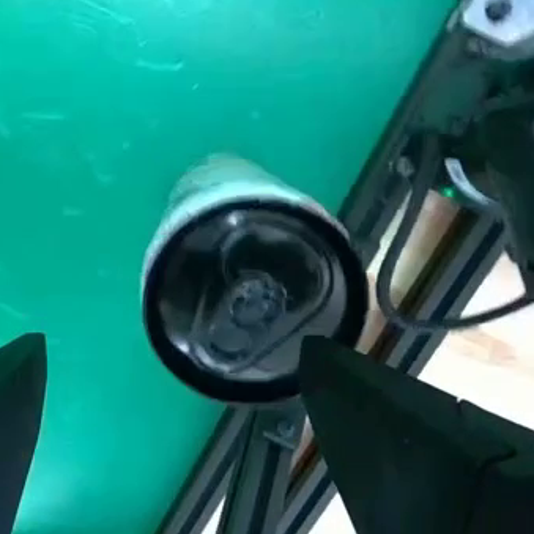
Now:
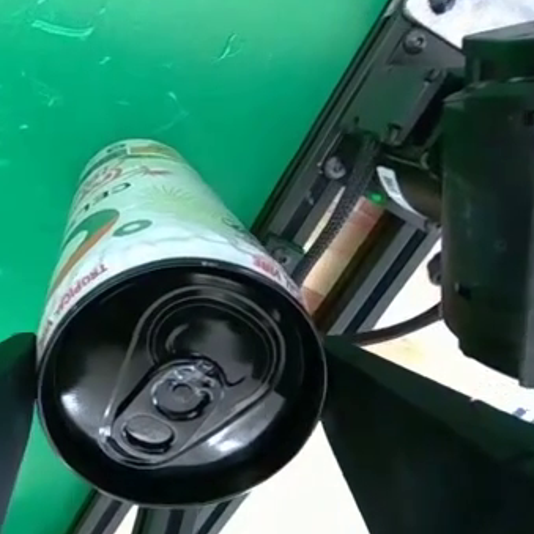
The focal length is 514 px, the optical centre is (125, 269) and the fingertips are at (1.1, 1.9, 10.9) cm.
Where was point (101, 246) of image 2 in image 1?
[184, 203]
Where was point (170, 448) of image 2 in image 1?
[247, 354]
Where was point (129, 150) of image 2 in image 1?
[212, 158]
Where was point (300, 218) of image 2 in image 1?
[374, 216]
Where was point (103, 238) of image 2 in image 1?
[184, 200]
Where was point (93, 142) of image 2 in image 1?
[183, 158]
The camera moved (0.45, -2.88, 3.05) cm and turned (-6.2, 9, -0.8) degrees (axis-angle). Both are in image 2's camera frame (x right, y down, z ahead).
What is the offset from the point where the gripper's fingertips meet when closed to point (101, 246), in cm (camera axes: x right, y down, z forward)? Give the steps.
Same point in image 1: (184, 203)
Lens distortion: small
With the camera's turn undone = (184, 203) rotated by (6.2, -9, 0.8) degrees = (105, 146)
Parallax in y = 146 - 246 = -100 px
Pixels from centre = 146 - 269 = -123 px
Depth = (focal length * move down - pixels from centre * move ahead) / parallax = (514 * (-2.88) - (-123) * 3.05) / (-100) = (-1480.32 - (-375.15)) / (-100) = -1105.17 / (-100) = 11.1 cm
Right of the camera = (x - centre x) * depth / focal length = (101 - 125) * 11.1 / 514 = -0.5 cm
Down from the camera = (y - centre y) * depth / focal length = (246 - 269) * 11.1 / 514 = -0.5 cm
Offset = (right, down, depth) - fingertips = (-0.5, -0.5, 11.1) - (1.1, 1.9, 10.9) = (-1.6, -2.4, 0.2) cm
Between the fingers? no
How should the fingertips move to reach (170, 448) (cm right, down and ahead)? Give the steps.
Same point in image 1: (247, 354)
Lens distortion: small
With the camera's turn undone = (247, 354) rotated by (6.2, -9, 0.8) degrees = (162, 297)
Parallax in y = 297 - 448 = -151 px
Pixels from centre = 297 - 269 = 28 px
Depth = (focal length * move down - pixels from centre * move ahead) / parallax = (514 * (-2.88) - 28 * 3.05) / (-151) = (-1480.32 - 85.4) / (-151) = -1565.72 / (-151) = 10.4 cm
Right of the camera = (x - centre x) * depth / focal length = (170 - 125) * 10.4 / 514 = 0.9 cm
Down from the camera = (y - centre y) * depth / focal length = (448 - 269) * 10.4 / 514 = 3.6 cm
Offset = (right, down, depth) - fingertips = (0.9, 3.6, 10.4) - (1.1, 1.9, 10.9) = (-0.2, 1.7, -0.5) cm
Between the fingers? maybe
